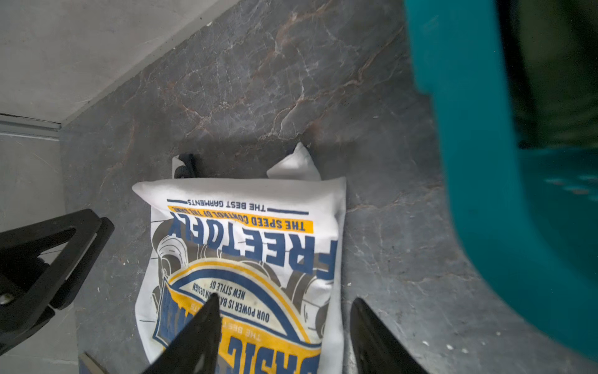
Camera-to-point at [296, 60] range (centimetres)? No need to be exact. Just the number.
18
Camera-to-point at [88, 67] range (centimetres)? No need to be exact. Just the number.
32
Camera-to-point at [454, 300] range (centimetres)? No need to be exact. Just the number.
13
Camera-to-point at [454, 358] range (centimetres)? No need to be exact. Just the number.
14
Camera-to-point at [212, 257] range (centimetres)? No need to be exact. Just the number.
18
